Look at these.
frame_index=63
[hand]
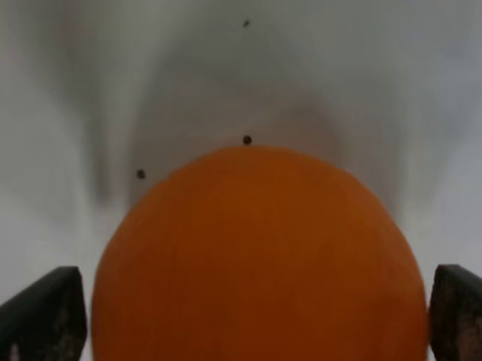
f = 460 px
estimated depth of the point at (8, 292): 158 mm
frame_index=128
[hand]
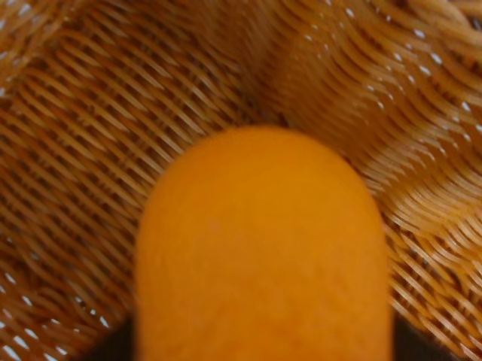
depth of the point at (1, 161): 176 mm
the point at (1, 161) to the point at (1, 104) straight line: 22 mm
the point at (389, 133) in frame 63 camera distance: 139 mm
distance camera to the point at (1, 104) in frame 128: 174 mm
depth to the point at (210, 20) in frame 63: 126 mm
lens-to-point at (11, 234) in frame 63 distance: 149 mm
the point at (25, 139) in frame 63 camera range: 138 mm
